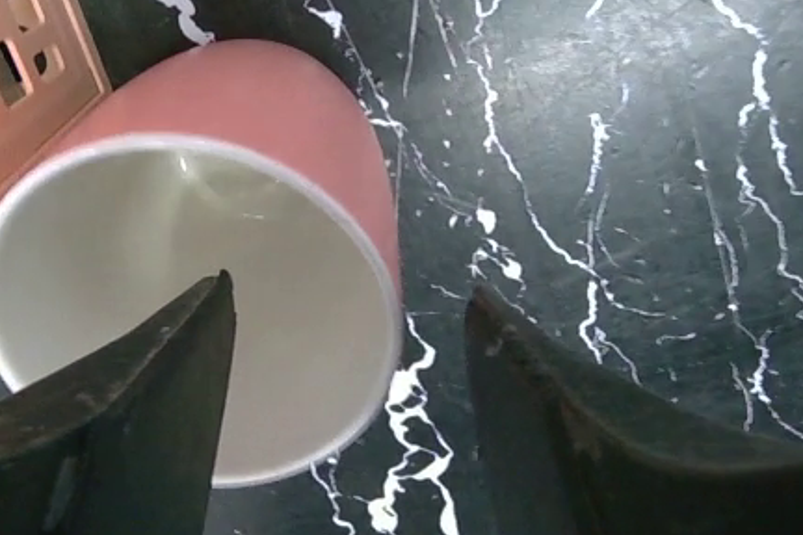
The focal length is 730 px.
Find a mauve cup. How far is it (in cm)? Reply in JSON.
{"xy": [114, 247], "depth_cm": 18.7}
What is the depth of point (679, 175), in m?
0.233
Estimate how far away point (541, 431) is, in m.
0.079
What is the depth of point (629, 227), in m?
0.242
